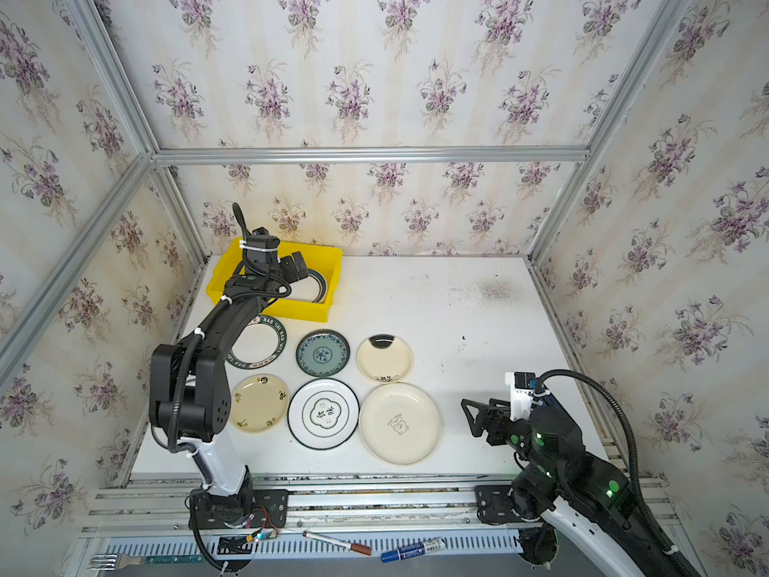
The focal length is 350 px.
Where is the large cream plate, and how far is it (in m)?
(400, 423), 0.859 m
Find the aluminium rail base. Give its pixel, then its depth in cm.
(377, 514), 73.9 cm
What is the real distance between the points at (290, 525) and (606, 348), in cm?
91.1
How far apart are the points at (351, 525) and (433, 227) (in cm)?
90.2
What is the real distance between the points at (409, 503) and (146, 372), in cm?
75.2
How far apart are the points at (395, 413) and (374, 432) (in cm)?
7.2
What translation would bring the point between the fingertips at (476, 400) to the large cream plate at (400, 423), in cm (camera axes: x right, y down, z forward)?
-15.2, 8.8, 10.2
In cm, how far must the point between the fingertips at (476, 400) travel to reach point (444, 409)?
14.6
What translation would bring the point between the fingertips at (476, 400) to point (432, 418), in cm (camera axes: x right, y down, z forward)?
-7.4, 7.5, 10.5
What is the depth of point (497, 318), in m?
1.10
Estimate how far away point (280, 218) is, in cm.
118.1
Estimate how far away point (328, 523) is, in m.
0.73
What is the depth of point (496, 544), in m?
0.71
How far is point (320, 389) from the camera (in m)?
0.91
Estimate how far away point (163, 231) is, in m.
1.05
